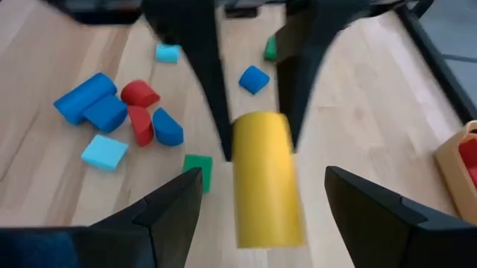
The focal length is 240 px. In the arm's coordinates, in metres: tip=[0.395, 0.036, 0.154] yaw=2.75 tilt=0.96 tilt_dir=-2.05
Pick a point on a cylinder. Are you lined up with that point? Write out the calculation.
Cylinder: pixel (266, 179)
Going straight down, the gripper lands at: (262, 175)
Error right in the image: about 0.000 m
Error up in the image: about -0.003 m
Image right, in the arm's axes = (cos(yaw), sin(yaw)) = (cos(2.75), sin(2.75)) = (-0.924, 0.382)
Image up, in the arm's axes = (-sin(yaw), cos(yaw)) = (-0.382, -0.924)
Move = error right * image right + error up * image up = 0.000 * (-0.924, 0.382) + (-0.003) * (-0.382, -0.924) = (0.001, 0.003) m
New position = tip + move = (0.395, 0.036) + (0.001, 0.003) = (0.396, 0.039) m
Length of the move = sqrt(0.001^2 + 0.003^2) = 0.003 m
Lined up (within 0.02 m)? 0.003 < 0.02, so yes
